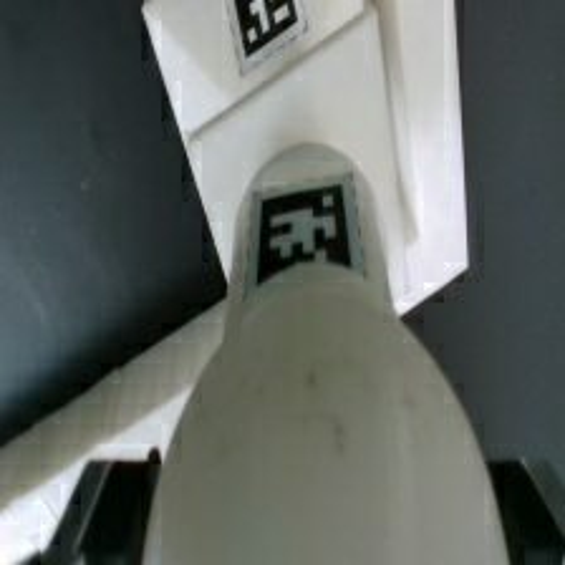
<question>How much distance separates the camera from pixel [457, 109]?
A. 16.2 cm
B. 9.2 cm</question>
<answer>A</answer>
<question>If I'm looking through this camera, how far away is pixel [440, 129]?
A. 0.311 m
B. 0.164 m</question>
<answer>B</answer>
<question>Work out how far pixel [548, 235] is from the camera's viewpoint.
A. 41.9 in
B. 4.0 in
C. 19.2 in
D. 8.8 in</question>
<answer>D</answer>
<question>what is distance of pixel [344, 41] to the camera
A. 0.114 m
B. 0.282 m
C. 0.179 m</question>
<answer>A</answer>
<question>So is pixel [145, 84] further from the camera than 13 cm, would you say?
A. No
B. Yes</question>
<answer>B</answer>
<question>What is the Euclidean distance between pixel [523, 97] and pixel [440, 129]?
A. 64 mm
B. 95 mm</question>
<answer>A</answer>
